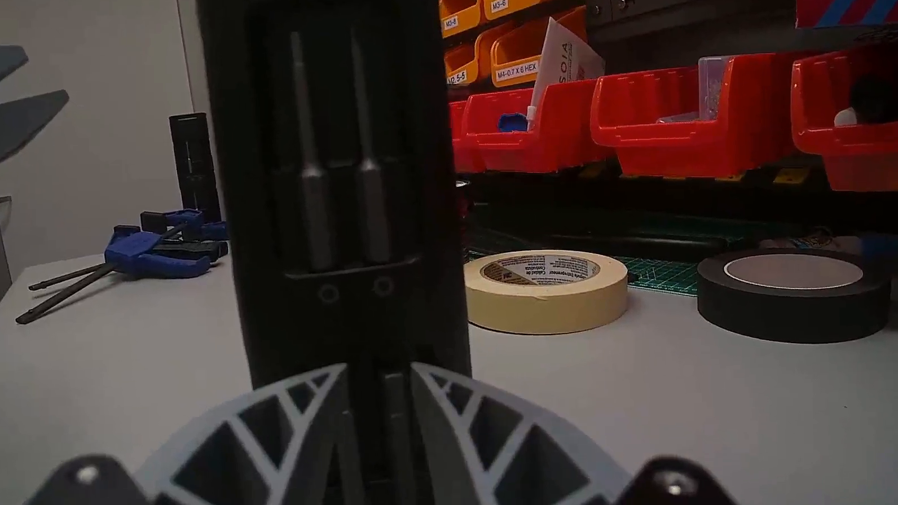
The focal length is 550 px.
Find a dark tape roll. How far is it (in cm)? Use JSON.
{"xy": [772, 295], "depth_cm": 27.0}
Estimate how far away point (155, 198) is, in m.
2.292
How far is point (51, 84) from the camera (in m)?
2.063
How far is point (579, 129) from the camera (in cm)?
46.2
